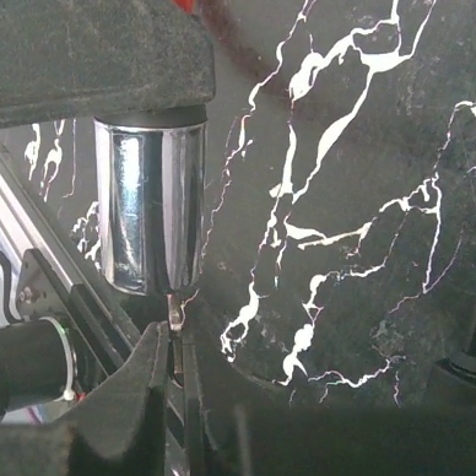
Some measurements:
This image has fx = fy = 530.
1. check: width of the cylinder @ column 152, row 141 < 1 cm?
No.
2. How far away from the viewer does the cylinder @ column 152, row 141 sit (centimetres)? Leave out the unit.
10.6
